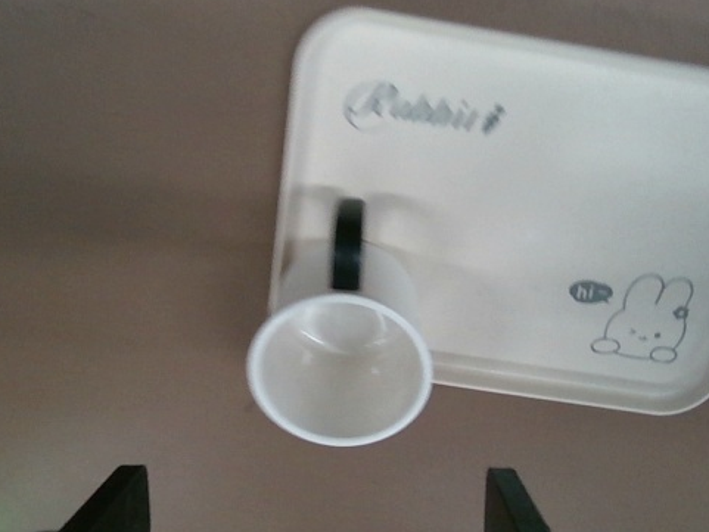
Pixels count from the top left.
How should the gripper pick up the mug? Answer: Grip it gently by its handle or rim, and lift slowly so it doesn't roll or knock the tray.
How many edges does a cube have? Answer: Twelve edges
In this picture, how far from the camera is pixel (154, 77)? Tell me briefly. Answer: Pixel (154, 77) appears at a camera distance of 320 mm.
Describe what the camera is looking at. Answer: The camera looks down on a plain brown surface holding a pale tray with a printed cartoon and lettering. A white mug with a black handle is tipped over the tray's edge, with its open end toward the bottom of the photo. Two dark gripper tips show at the bottom edge.
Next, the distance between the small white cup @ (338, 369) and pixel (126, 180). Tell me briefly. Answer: The actual distance between the small white cup @ (338, 369) and pixel (126, 180) is close to 175 mm.
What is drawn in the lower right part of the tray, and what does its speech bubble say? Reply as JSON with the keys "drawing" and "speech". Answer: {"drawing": "cartoon rabbit", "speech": "hi~"}
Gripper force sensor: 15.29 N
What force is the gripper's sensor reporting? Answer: 15.29 N
